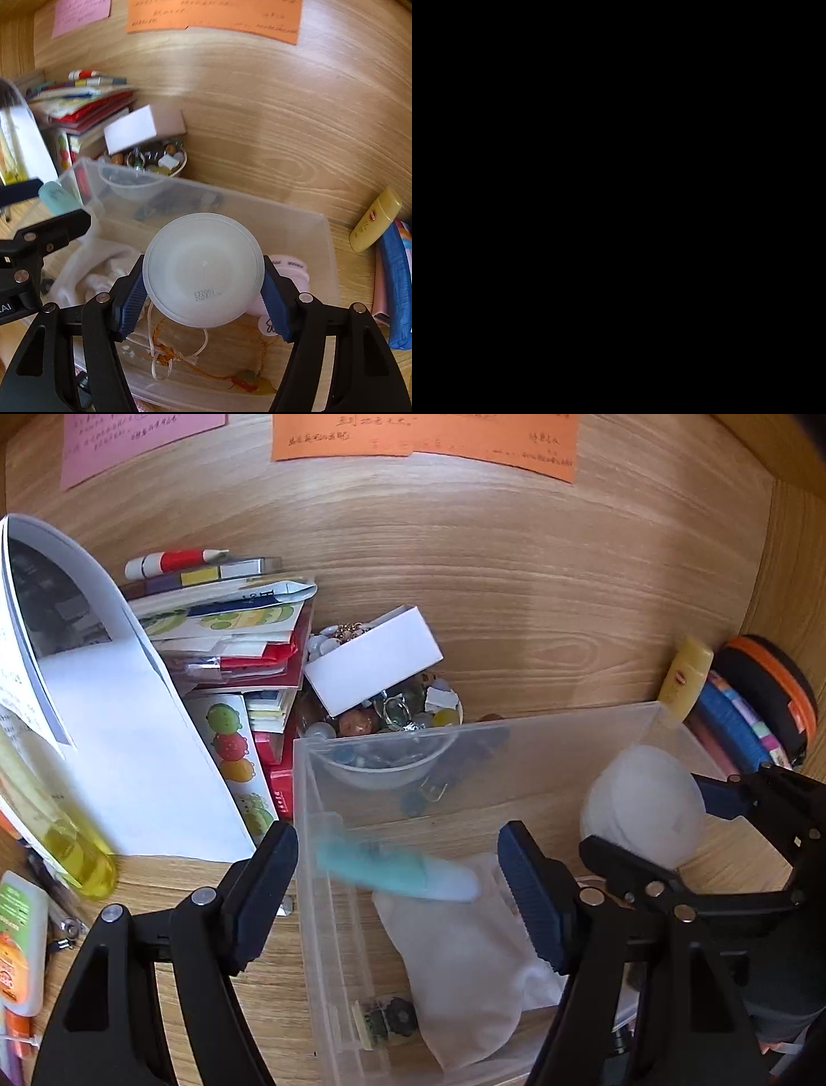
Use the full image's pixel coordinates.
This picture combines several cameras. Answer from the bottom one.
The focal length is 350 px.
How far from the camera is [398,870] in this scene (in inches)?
6.66

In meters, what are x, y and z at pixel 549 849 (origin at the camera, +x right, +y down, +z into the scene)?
(0.089, 0.066, 0.210)

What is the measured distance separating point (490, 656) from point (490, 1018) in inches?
9.88

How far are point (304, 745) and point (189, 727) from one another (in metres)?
0.056

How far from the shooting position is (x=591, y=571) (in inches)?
9.09

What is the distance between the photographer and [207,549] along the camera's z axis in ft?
0.527

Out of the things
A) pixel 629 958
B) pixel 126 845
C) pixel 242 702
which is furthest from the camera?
pixel 126 845

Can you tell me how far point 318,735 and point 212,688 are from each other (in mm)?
69

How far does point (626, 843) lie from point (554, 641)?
0.668 ft

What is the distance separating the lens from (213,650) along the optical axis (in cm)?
11.2

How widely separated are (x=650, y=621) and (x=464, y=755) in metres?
0.254

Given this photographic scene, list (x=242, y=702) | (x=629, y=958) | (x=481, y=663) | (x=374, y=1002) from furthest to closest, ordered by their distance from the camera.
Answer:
1. (x=481, y=663)
2. (x=242, y=702)
3. (x=374, y=1002)
4. (x=629, y=958)

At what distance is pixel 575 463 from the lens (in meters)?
0.167

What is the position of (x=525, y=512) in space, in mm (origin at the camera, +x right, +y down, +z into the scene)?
(81, -167, 196)

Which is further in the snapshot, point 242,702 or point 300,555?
point 300,555

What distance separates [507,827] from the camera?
11.0 cm

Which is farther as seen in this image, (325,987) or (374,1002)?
(374,1002)

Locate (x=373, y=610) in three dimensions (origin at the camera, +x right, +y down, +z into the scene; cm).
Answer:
(-2.7, -9.9, 23.3)

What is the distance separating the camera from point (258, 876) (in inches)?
3.17

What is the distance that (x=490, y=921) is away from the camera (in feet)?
0.408

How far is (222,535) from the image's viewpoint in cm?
17.2

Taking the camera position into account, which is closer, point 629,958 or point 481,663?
point 629,958

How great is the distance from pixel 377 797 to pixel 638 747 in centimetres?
15.0
